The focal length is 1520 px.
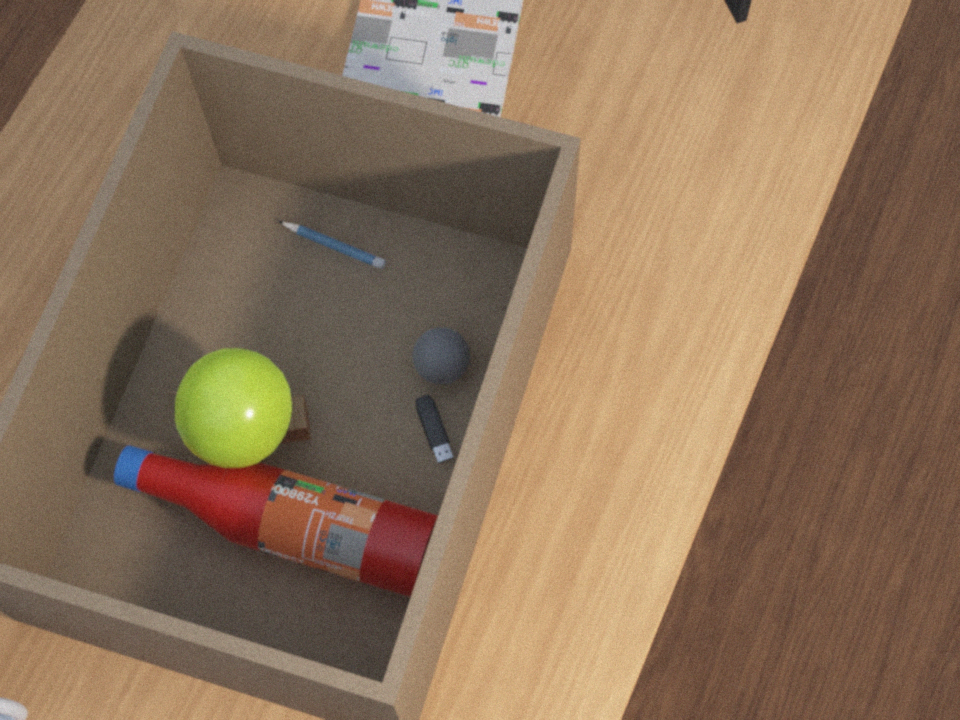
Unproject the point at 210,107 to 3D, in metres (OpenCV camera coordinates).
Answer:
(-0.202, -0.189, 1.140)

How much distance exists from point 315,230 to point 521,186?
0.189 meters

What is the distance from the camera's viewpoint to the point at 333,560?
3.452ft

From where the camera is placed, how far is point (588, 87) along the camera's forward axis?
4.101ft

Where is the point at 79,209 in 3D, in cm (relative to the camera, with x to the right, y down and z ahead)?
(-32.0, -12.0, 121.5)

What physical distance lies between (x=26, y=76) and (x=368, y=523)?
4.974 ft

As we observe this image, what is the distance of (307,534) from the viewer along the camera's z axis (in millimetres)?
1050

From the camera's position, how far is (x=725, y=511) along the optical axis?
204.4 cm

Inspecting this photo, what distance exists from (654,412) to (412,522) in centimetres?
21.2

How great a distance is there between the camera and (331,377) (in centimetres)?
115.4

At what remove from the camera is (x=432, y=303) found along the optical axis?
117.5 cm

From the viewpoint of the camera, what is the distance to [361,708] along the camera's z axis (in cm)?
94.9

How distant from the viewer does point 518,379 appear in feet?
3.531

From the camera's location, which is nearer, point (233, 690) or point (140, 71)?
point (233, 690)

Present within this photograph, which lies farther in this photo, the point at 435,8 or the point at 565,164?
the point at 435,8

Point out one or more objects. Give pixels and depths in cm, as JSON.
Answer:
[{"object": "USB stick", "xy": [433, 428], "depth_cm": 112.9}, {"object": "bottle", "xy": [292, 516], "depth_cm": 105.1}]

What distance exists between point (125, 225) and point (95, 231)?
0.048m

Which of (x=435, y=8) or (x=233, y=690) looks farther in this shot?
(x=435, y=8)
